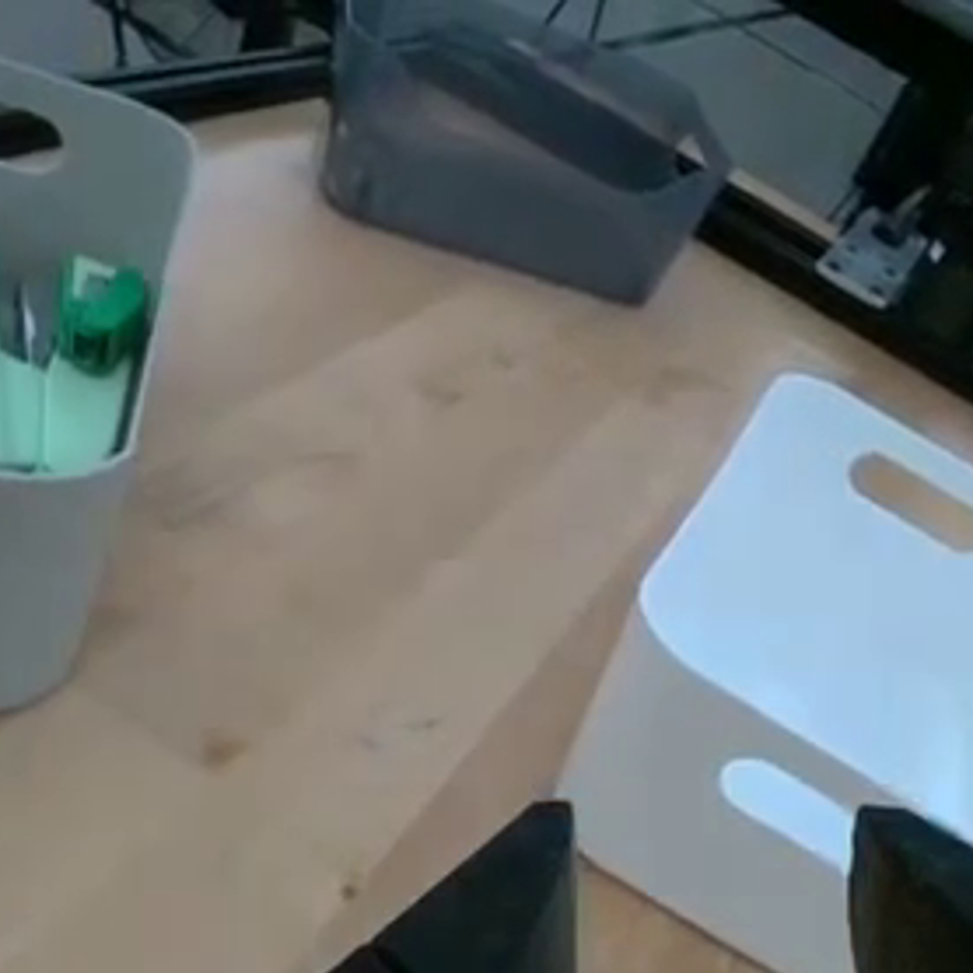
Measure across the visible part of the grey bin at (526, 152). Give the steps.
Physical span ≈ 18.3 cm
Edges: (338, 83), (707, 205)
Span in the image = √((707 - 338)² + (205 - 83)²) = 389 px
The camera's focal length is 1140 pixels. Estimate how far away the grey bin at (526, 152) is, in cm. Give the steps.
Depth = focal length × physical span / span in the image = 1140 × 18.3 / 389 = 53.6 cm
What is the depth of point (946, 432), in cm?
65.2
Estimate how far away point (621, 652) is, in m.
0.282
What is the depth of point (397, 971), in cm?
7.1
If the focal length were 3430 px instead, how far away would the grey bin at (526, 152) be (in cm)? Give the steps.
Depth = focal length × physical span / span in the image = 3430 × 18.3 / 389 = 161.4 cm
